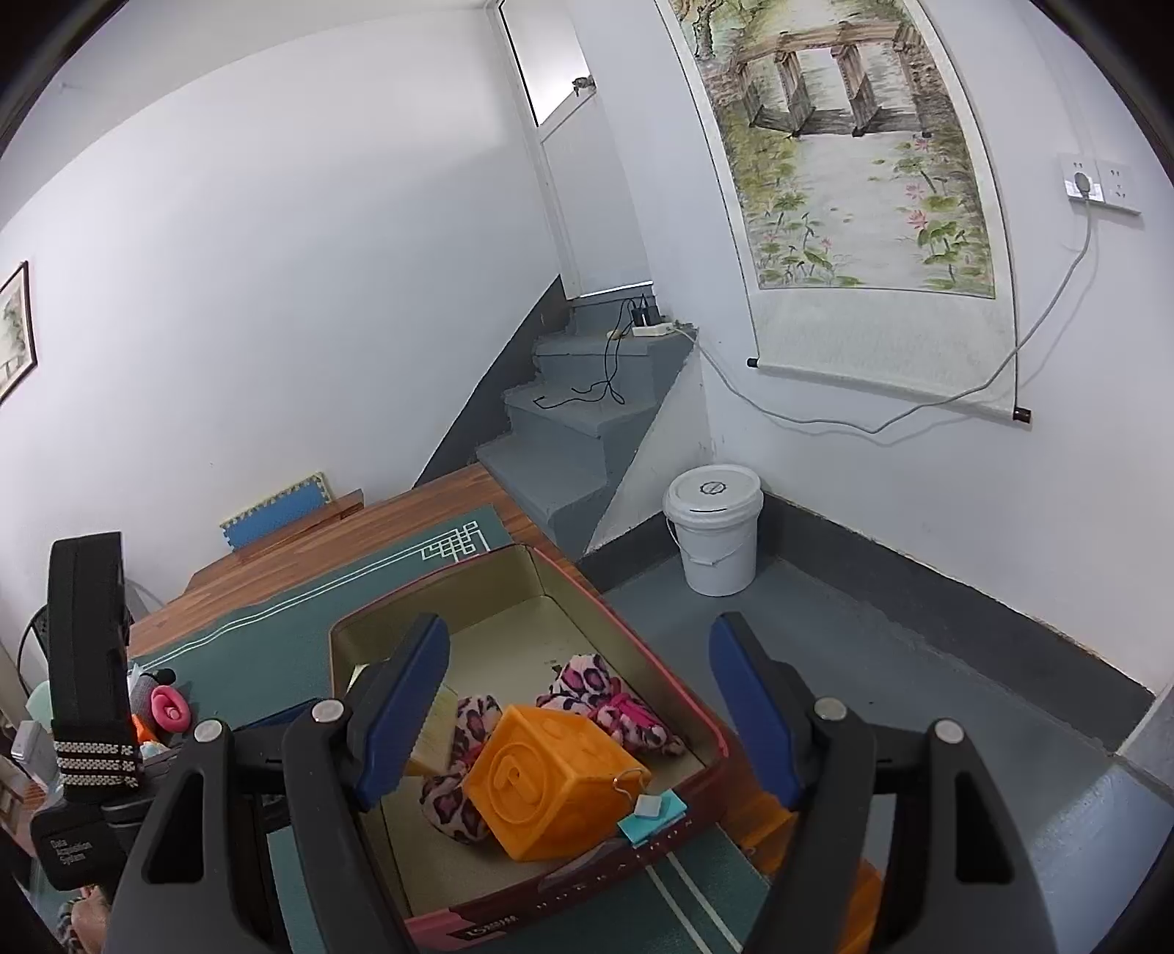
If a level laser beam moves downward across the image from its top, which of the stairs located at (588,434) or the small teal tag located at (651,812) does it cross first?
the stairs

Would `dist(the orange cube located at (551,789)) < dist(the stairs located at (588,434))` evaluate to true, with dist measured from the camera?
yes

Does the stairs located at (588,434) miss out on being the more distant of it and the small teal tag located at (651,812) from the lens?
no

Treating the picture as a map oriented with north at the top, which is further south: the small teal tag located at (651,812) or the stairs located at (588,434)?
the small teal tag

